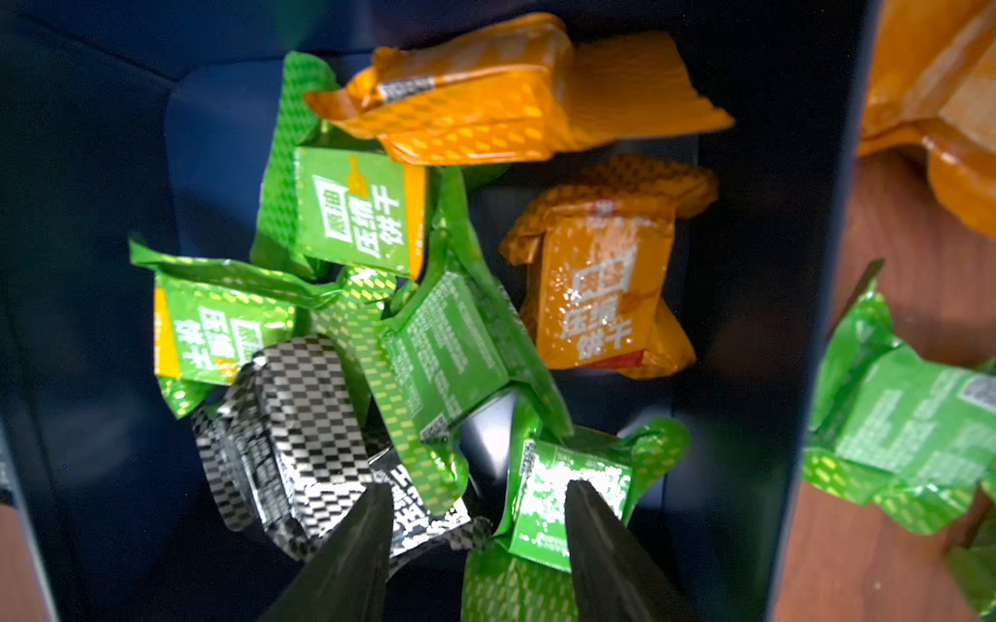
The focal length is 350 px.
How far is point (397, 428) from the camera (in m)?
0.11
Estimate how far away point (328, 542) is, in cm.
6.9
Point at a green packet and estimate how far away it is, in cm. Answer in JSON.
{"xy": [230, 307], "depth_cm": 11.1}
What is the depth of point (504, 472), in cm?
13.6
